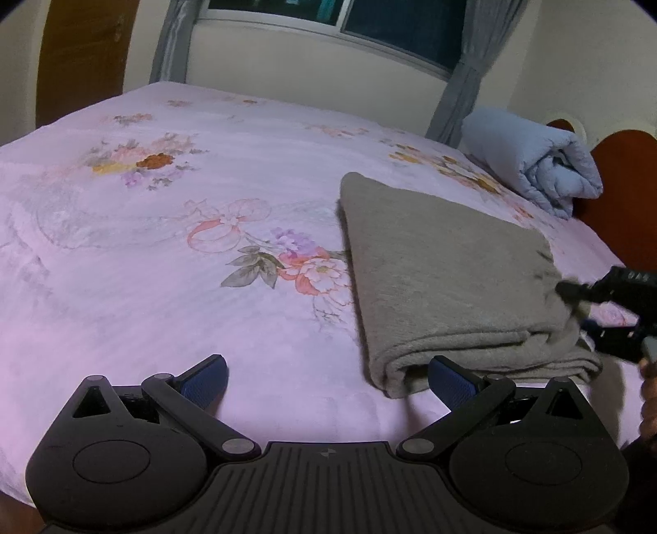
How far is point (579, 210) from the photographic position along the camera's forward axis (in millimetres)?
1002

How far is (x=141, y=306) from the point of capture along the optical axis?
0.168 m

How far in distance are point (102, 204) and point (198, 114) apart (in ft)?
1.722

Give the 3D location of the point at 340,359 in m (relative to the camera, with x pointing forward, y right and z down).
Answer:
(0.185, 0.007, 0.045)

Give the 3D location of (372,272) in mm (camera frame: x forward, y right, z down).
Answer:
(211, 29, -9)

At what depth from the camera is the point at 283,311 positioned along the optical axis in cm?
19.9

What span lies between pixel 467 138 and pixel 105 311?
1499 mm

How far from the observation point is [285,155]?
18.86 inches

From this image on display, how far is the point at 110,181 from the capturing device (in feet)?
0.952

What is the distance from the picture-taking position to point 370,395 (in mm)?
171

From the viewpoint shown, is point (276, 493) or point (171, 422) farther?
point (171, 422)

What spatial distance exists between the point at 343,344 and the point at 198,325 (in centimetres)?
9.1

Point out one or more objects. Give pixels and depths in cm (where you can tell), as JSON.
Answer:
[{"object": "pink floral bedsheet", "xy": [172, 255], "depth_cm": 21.4}, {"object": "grey knitted pants", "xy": [444, 279]}, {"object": "dark window", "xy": [369, 24]}, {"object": "rolled pale blue quilt", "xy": [534, 164], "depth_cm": 83.7}]

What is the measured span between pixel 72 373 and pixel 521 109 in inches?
87.40

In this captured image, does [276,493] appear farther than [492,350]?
No

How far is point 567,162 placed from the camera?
838mm

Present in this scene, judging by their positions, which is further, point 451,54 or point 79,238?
point 451,54

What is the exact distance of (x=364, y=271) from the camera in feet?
0.704
